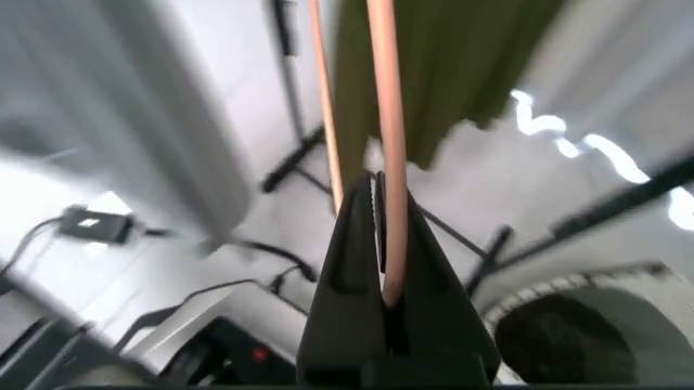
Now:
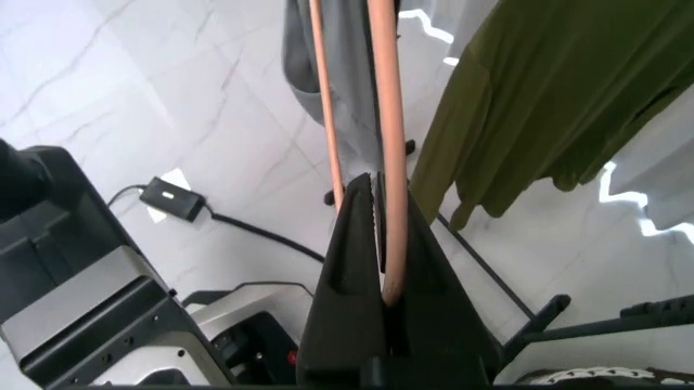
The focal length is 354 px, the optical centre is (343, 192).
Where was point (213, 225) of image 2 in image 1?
[149, 242]
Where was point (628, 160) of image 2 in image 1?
[540, 89]
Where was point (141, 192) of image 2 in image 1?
[59, 225]
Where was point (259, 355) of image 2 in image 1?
[227, 361]
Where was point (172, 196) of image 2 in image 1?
[96, 222]
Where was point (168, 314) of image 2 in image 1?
[86, 352]
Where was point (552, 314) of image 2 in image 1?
[496, 246]
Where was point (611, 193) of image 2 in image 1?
[529, 122]
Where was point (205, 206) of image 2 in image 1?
[136, 224]
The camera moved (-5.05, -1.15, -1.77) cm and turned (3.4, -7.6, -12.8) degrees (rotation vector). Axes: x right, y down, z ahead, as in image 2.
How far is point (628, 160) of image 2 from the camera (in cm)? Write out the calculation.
Same point in image 1: (540, 89)
Lens distortion: small
With the camera's turn undone = (540, 89) rotated by (-3.4, 7.6, 12.8) degrees = (621, 158)
Shift in x = 621 - 628 = -7 px, too small to triangulate
Depth ≈ 118.9 cm
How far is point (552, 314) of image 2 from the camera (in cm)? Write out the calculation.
Same point in image 1: (496, 246)
Lens distortion: small
With the camera's turn undone = (496, 246) rotated by (-3.4, 7.6, 12.8) degrees = (538, 313)
Shift in x = 538 - 552 = -14 px
Pixels from centre = 538 - 343 = 195 px
Depth = (focal length · move right - pixels from centre · move ahead) / shift = (354 · (-5.05) - 195 · (-1.77)) / (-14) = (-1787.7 - (-345.15)) / (-14) = -1442.55 / (-14) = 103.0 cm
